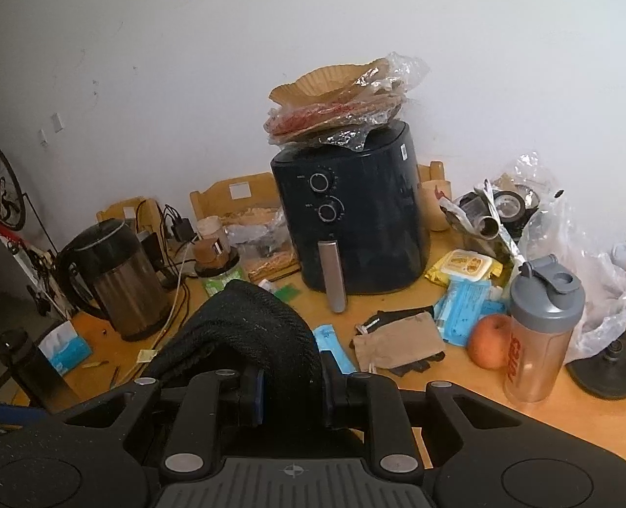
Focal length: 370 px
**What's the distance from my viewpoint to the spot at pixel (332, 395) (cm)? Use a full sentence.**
Measured from the camera, the spot at pixel (332, 395) is 11 cm away.

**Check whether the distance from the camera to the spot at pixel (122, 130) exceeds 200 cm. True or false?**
false

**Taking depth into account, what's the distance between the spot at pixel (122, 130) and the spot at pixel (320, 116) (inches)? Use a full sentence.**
As the crow flies, the spot at pixel (122, 130) to the spot at pixel (320, 116) is 40 in.

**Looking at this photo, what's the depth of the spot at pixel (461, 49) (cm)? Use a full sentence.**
The camera sees the spot at pixel (461, 49) at a depth of 67 cm.

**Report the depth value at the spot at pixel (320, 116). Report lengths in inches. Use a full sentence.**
From the lens, the spot at pixel (320, 116) is about 19 in away.

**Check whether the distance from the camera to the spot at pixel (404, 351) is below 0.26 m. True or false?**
false

